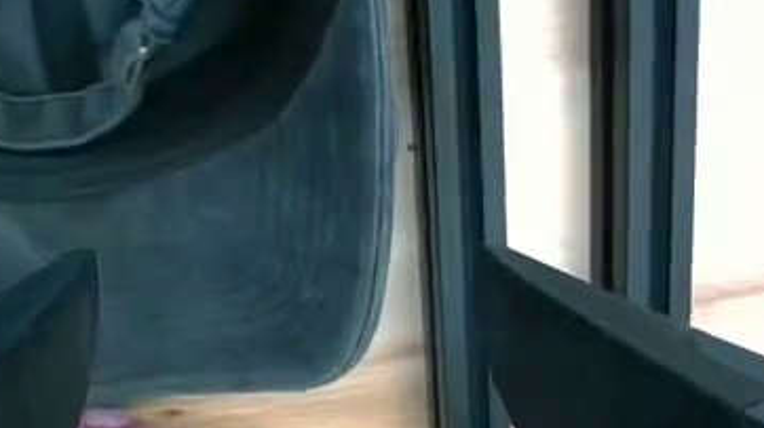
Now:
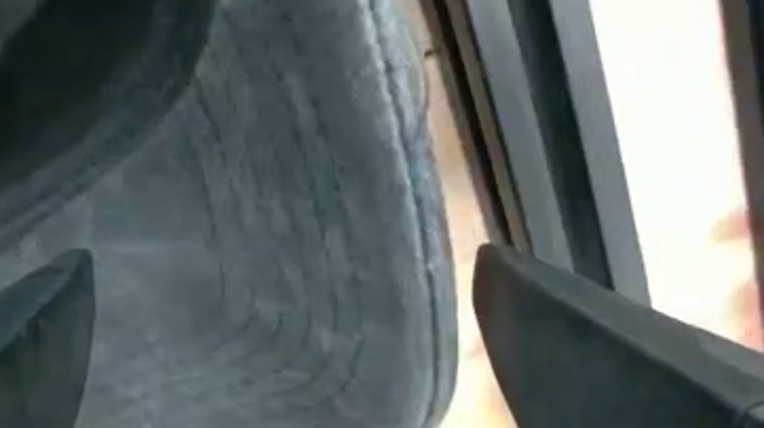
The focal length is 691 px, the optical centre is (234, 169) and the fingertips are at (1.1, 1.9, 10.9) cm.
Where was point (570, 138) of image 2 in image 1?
[476, 184]
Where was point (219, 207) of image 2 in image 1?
[268, 195]
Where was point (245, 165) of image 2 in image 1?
[291, 172]
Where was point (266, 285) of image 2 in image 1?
[281, 252]
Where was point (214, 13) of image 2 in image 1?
[299, 85]
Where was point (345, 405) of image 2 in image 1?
[307, 339]
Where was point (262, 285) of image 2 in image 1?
[278, 251]
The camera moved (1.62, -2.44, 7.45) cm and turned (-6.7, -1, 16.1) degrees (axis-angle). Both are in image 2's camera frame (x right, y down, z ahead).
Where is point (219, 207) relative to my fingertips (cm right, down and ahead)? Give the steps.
Same point in image 1: (268, 195)
Lens distortion: small
Without the rotation = (268, 195) rotated by (6.7, 1, -16.1) degrees = (275, 103)
Parallax in y = 103 - 207 = -104 px
Pixels from centre = 103 - 169 = -66 px
Depth = (focal length * move down - pixels from centre * move ahead) / parallax = (691 * (-2.44) - (-66) * 7.45) / (-104) = (-1686.04 - (-491.7)) / (-104) = -1194.34 / (-104) = 11.5 cm
Right of the camera = (x - centre x) * depth / focal length = (219 - 234) * 11.5 / 691 = -0.2 cm
Down from the camera = (y - centre y) * depth / focal length = (207 - 169) * 11.5 / 691 = 0.6 cm
From the fingertips = (right, down, depth) - fingertips = (-0.2, 0.6, 11.5) - (1.1, 1.9, 10.9) = (-1.3, -1.3, 0.6) cm
Would the fingertips close on that exact spot? maybe
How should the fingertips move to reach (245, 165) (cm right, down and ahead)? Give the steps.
Same point in image 1: (291, 172)
Lens distortion: small
Without the rotation = (291, 172) rotated by (6.7, 1, -16.1) degrees = (291, 74)
Parallax in y = 74 - 165 = -91 px
Pixels from centre = 74 - 169 = -95 px
Depth = (focal length * move down - pixels from centre * move ahead) / parallax = (691 * (-2.44) - (-95) * 7.45) / (-91) = (-1686.04 - (-707.75)) / (-91) = -978.29 / (-91) = 10.8 cm
Right of the camera = (x - centre x) * depth / focal length = (245 - 234) * 10.8 / 691 = 0.2 cm
Down from the camera = (y - centre y) * depth / focal length = (165 - 169) * 10.8 / 691 = -0.1 cm
From the fingertips = (right, down, depth) - fingertips = (0.2, -0.1, 10.8) - (1.1, 1.9, 10.9) = (-0.9, -2.0, -0.1) cm
Would the fingertips close on that exact spot? no
